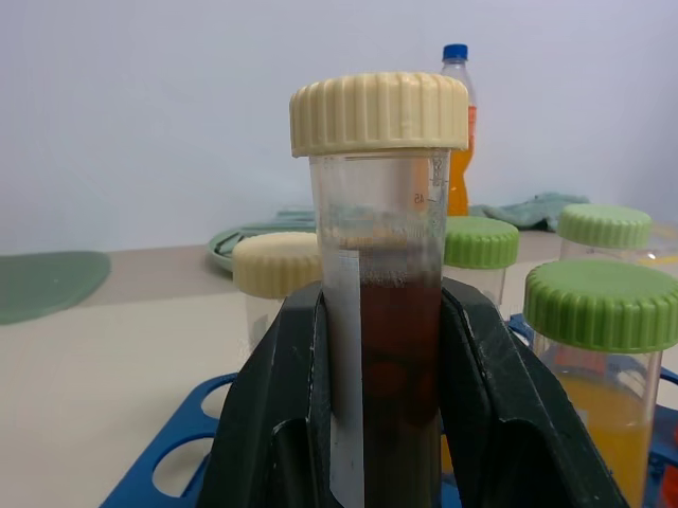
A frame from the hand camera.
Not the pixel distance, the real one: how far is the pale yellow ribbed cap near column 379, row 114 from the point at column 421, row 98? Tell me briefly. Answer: ~7 millimetres
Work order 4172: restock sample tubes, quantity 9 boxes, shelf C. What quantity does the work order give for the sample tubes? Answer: 9 boxes
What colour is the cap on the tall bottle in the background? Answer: The cap on the tall bottle is blue.
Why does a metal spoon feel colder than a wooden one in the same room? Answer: Metal conducts heat away from your hand faster than wood does.
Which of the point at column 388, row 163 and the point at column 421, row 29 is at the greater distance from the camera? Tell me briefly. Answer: Farther: the point at column 421, row 29
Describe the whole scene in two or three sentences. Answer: A black two-fingered gripper holds a clear capped tube containing dark reddish-brown contents above a pale table. Other capped containers stand around it, along with a blue rack with round holes. A bottle, some folded cloth and green items sit further back against a plain pale wall.
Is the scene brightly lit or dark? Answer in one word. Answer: Bright
